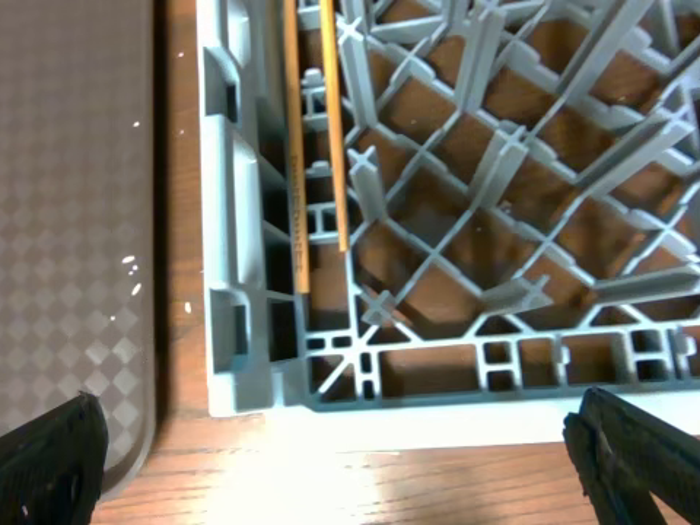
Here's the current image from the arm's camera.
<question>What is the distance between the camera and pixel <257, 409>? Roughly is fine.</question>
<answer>approximately 18 centimetres</answer>
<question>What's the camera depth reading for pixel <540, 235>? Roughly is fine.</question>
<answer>approximately 23 centimetres</answer>
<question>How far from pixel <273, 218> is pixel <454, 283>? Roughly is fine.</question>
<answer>approximately 10 centimetres</answer>
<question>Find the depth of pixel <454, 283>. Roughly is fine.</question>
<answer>approximately 25 centimetres</answer>
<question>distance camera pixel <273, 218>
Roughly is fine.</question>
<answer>approximately 24 centimetres</answer>
